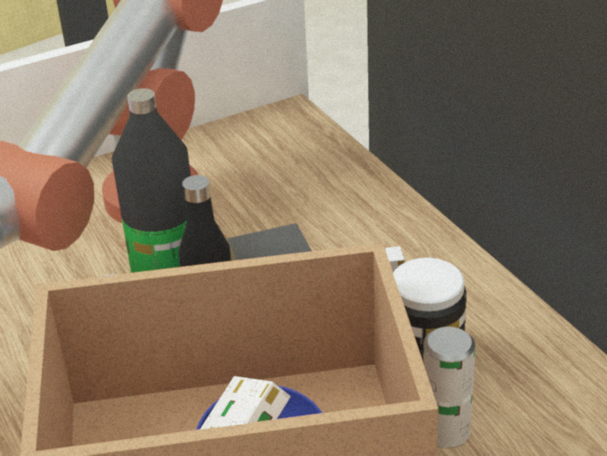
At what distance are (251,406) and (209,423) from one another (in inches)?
2.67

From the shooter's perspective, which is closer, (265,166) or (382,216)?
(382,216)

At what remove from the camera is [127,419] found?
1269 millimetres

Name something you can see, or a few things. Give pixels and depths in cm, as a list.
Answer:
- can (451,382): 115.3 cm

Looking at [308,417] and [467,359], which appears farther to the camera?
[467,359]

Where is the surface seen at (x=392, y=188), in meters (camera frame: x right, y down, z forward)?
(0.130, -0.058, 1.629)

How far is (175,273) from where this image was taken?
1209mm

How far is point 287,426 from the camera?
1.018m

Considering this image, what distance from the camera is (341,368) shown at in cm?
131.9

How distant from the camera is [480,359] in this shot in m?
1.327

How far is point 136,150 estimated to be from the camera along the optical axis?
1.253 metres

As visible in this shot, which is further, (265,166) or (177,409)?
(265,166)

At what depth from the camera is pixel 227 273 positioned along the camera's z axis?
1215 millimetres

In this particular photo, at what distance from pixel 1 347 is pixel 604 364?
72.9 cm

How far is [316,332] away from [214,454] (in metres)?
0.290

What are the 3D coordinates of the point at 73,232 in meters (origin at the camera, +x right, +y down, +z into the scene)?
(-0.273, 0.006, 1.330)

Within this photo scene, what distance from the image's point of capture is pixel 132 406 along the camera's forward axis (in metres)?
1.285

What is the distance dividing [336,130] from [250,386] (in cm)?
69.4
